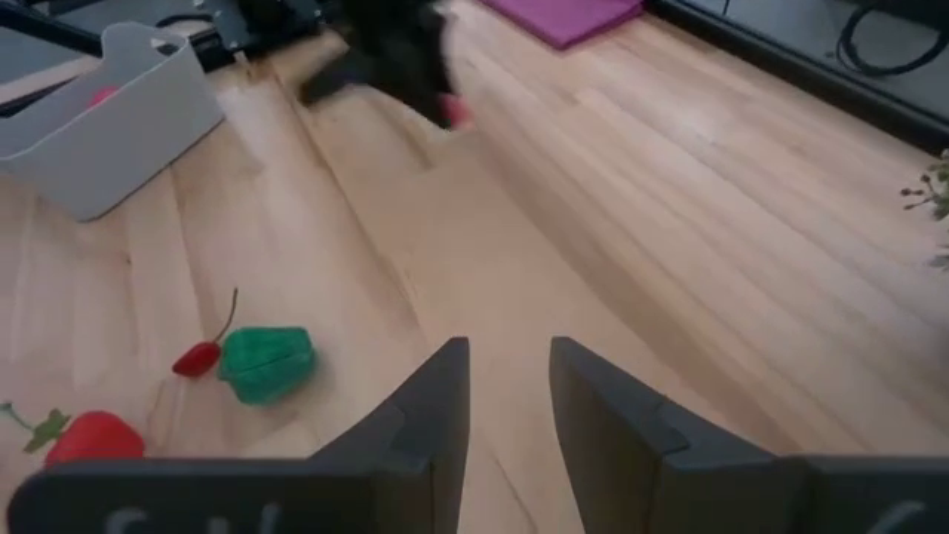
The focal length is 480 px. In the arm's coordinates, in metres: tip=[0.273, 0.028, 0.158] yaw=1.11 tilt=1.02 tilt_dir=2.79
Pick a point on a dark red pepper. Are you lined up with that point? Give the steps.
Dark red pepper: at (202, 355)
Going straight down, the gripper lands at: (555, 510)
Error right in the image ≈ -0.226 m
Error up in the image ≈ 0.099 m
Image right, in the arm's axes = (cos(yaw), sin(yaw)) = (cos(1.11), sin(1.11)) = (0.445, 0.896)
Image up, in the arm's axes = (-sin(yaw), cos(yaw)) = (-0.896, 0.445)
Move = error right × image right + error up × image up = -0.226 × (0.445, 0.896) + 0.099 × (-0.896, 0.445) = (-0.189, -0.158) m
Goal = tip + move = (0.273, 0.028) + (-0.189, -0.158) = (0.084, -0.130) m
Length of the move = √((-0.189)² + (-0.158)²) = 0.246 m
Lined up (within 0.02 m)? 0.246 ≥ 0.02, so no
